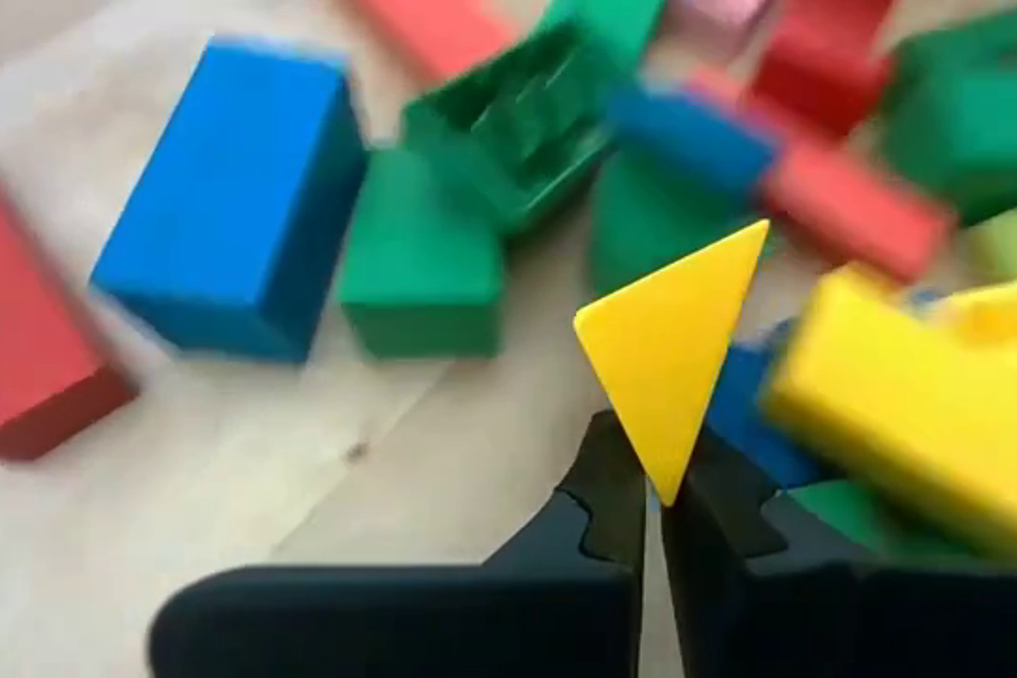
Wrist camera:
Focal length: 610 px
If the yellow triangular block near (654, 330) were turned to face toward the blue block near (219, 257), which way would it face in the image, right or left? left
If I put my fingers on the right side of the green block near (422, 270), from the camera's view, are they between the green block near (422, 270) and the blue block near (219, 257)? no
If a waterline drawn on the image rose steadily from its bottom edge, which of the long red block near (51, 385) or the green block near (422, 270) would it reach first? the long red block
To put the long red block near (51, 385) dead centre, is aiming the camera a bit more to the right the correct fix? no
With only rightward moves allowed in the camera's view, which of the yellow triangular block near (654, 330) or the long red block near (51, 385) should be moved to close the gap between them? the long red block
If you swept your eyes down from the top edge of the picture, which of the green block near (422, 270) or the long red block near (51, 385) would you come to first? the green block
